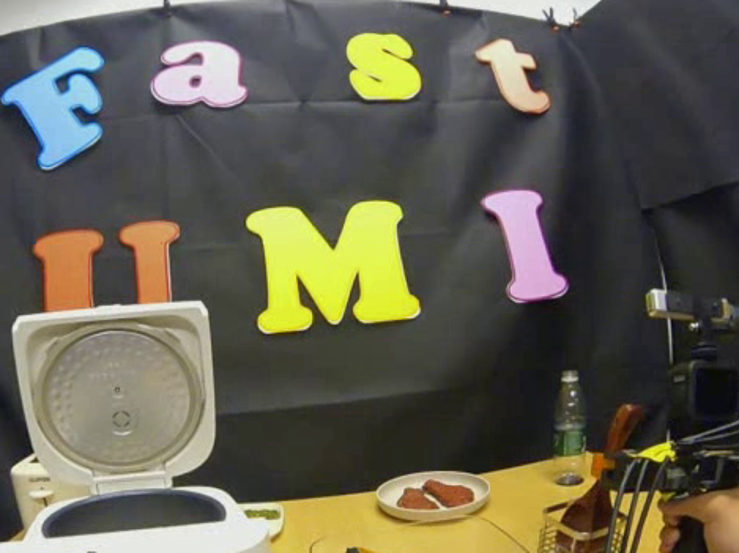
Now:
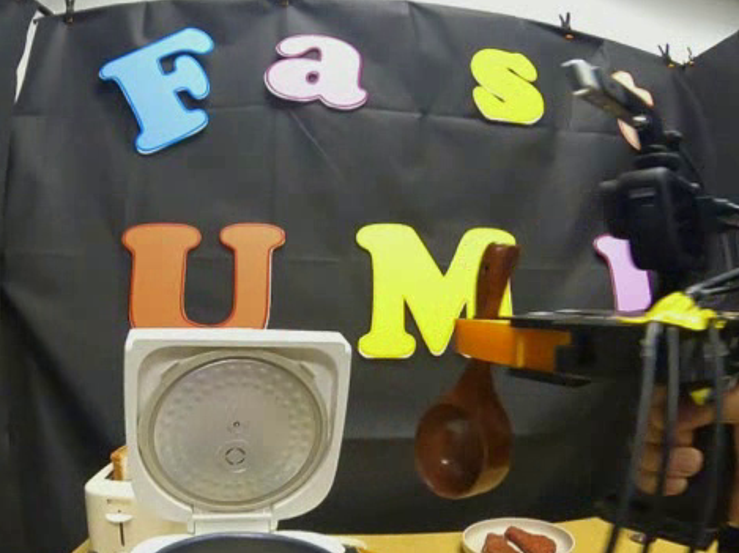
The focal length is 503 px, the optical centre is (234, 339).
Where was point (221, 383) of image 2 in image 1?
[97, 354]
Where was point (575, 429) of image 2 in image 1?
[484, 380]
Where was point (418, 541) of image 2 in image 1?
[336, 501]
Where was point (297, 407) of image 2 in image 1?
[168, 369]
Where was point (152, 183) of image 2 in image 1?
[56, 195]
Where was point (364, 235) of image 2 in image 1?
[254, 221]
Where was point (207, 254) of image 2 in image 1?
[110, 254]
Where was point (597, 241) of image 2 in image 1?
[485, 201]
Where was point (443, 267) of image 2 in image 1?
[332, 241]
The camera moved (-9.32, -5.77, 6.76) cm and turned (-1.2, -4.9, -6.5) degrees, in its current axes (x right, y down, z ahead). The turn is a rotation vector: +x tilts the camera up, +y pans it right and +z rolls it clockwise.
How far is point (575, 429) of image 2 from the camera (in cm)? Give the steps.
Same point in image 1: (484, 380)
Lens distortion: too large to triangulate
Estimated depth ≈ 83.9 cm
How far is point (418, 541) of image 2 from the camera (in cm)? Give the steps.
Same point in image 1: (336, 501)
Lens distortion: too large to triangulate
Estimated depth ≈ 76.0 cm
